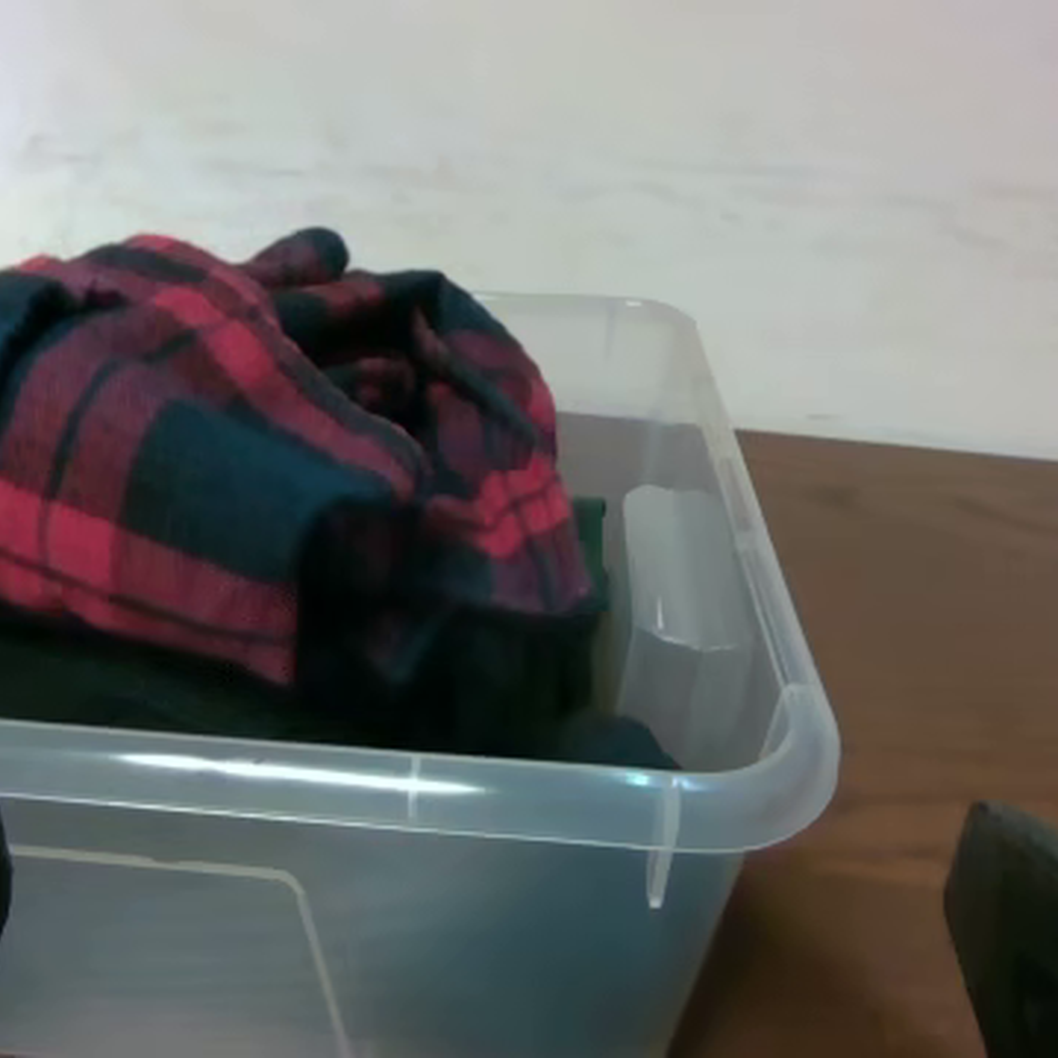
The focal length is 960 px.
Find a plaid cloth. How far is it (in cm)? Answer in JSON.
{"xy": [163, 445], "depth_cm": 16.4}
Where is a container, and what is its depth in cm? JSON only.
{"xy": [339, 900], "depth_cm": 18.8}
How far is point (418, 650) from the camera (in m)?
0.211
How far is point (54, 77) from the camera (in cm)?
57.1
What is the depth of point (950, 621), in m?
0.432
